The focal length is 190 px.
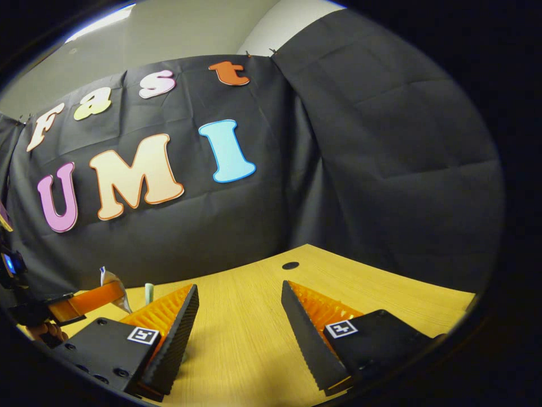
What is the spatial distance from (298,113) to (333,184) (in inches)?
16.79

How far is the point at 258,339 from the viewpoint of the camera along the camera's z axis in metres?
0.266

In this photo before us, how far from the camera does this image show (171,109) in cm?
61.7

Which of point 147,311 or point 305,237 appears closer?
point 147,311

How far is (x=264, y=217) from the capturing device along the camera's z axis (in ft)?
2.420

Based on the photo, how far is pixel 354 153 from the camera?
0.675 meters

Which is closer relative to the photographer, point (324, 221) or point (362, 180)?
point (362, 180)

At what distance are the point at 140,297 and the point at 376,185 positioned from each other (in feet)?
3.451

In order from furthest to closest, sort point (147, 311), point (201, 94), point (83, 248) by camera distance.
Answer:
point (201, 94) → point (83, 248) → point (147, 311)

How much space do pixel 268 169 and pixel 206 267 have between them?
52.3 cm

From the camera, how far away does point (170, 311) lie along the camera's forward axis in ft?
0.279

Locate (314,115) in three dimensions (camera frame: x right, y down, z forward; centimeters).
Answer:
(23.0, -47.7, 77.2)

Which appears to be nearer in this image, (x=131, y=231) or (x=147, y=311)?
(x=147, y=311)

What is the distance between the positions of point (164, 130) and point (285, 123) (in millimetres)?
549

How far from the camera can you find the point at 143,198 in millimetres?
570

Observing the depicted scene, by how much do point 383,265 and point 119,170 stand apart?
120.7 centimetres

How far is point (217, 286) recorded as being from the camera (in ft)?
1.783

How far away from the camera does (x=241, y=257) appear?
71.5 cm

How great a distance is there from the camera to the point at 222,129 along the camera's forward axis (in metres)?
0.695

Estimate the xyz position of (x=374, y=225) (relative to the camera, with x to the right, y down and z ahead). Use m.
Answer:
(0.441, 0.097, 0.673)

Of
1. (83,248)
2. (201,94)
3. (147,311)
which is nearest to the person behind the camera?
(147,311)

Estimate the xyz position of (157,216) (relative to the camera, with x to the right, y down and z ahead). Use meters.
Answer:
(-0.425, 0.054, 0.585)

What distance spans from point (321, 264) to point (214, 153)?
24.27 inches
